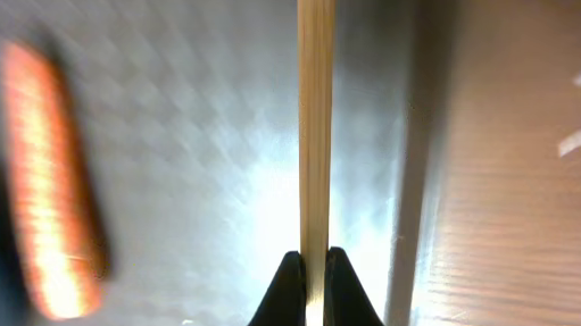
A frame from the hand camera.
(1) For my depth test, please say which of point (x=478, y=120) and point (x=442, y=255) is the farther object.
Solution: point (x=442, y=255)
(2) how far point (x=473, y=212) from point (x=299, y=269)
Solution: 10 centimeters
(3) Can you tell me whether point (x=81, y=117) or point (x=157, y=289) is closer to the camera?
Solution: point (x=81, y=117)
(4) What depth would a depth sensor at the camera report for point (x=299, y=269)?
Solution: 8 centimeters
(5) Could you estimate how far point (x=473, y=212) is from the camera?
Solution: 15 centimeters
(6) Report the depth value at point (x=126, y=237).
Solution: 19 centimeters
